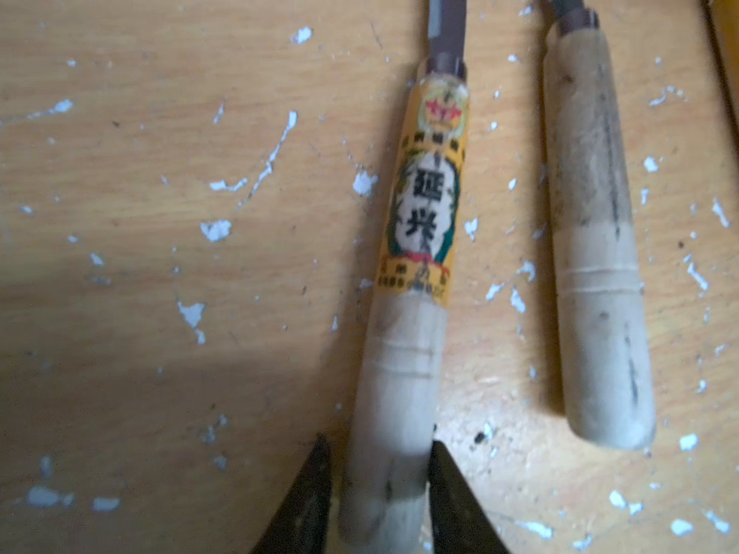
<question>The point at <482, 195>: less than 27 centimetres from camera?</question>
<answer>yes</answer>
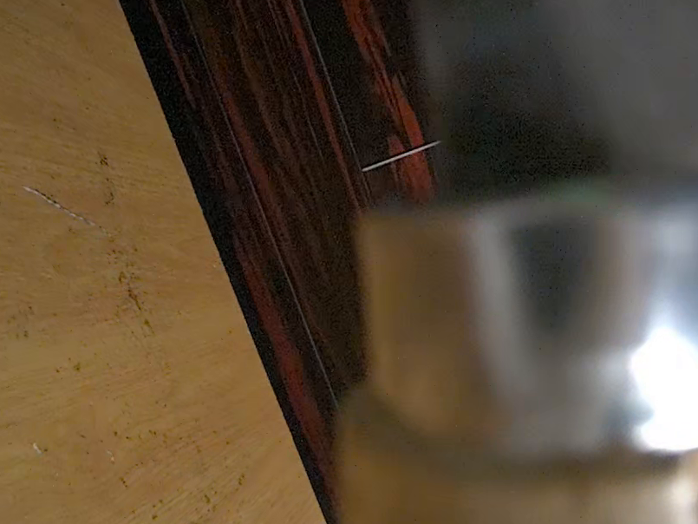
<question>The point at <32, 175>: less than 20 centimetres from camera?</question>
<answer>no</answer>
